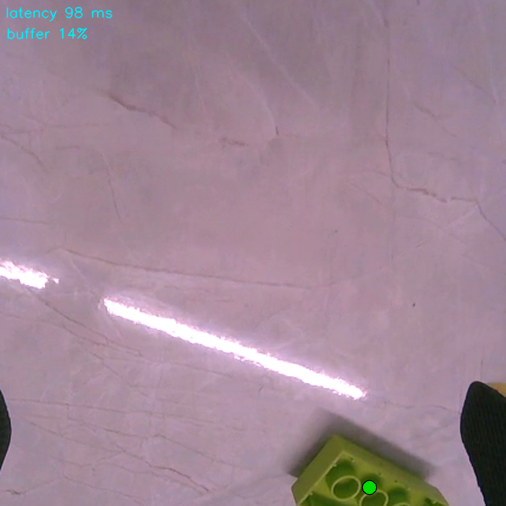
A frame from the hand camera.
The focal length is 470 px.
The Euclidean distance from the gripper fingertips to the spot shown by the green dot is 13.5 cm.
